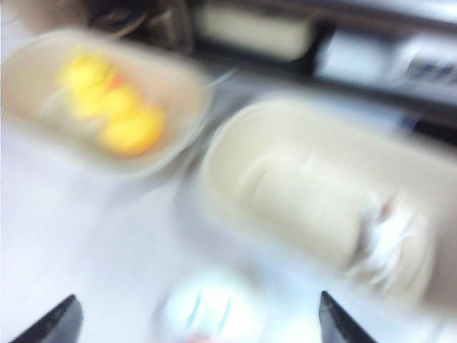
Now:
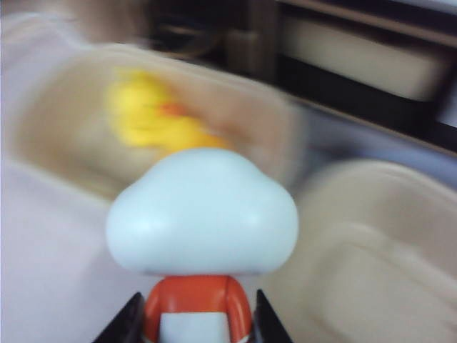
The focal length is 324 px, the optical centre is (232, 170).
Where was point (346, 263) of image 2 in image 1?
[267, 171]
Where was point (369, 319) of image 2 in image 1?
[284, 204]
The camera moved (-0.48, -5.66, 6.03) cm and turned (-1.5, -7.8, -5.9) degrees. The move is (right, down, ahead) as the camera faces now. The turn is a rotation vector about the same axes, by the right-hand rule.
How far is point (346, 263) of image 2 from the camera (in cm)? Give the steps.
Same point in image 1: (267, 171)
Lens distortion: small
With the camera's turn undone = (267, 171) rotated by (1.5, 7.8, 5.9) degrees = (313, 168)
Parallax in y = 168 - 263 = -95 px
Pixels from centre = 168 - 170 = -2 px
Depth = (focal length × move down - pixels from centre × move ahead) / parallax = (324 × (-5.66) - (-2) × 6.03) / (-95) = (-1833.84 - (-12.06)) / (-95) = -1821.78 / (-95) = 19.2 cm
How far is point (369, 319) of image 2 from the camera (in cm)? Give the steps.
Same point in image 1: (284, 204)
Lens distortion: small
With the camera's turn undone = (284, 204) rotated by (1.5, 7.8, 5.9) degrees = (327, 204)
Parallax in y = 204 - 319 = -115 px
Pixels from centre = 204 - 170 = 34 px
Depth = (focal length × move down - pixels from centre × move ahead) / parallax = (324 × (-5.66) - 34 × 6.03) / (-115) = (-1833.84 - 205.02) / (-115) = -2038.86 / (-115) = 17.7 cm
